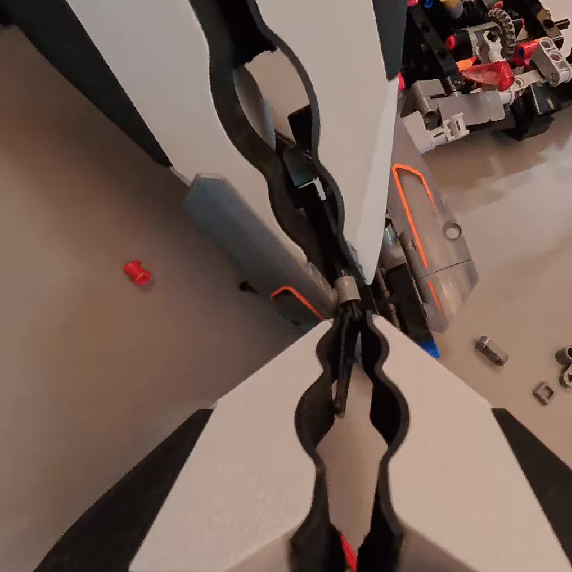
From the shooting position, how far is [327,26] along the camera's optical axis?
113 mm

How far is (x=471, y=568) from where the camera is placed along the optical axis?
2.16 inches

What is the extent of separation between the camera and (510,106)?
0.733ft

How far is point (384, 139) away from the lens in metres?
0.127

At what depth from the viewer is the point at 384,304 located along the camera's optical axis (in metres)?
0.165

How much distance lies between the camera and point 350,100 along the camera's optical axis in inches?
4.76

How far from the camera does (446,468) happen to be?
0.237ft

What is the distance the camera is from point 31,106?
23.6 cm

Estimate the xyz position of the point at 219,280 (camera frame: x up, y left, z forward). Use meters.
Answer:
(0.000, 0.026, 0.203)

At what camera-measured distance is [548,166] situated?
0.236 m

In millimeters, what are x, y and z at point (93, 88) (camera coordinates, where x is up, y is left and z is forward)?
(45, 44, 127)
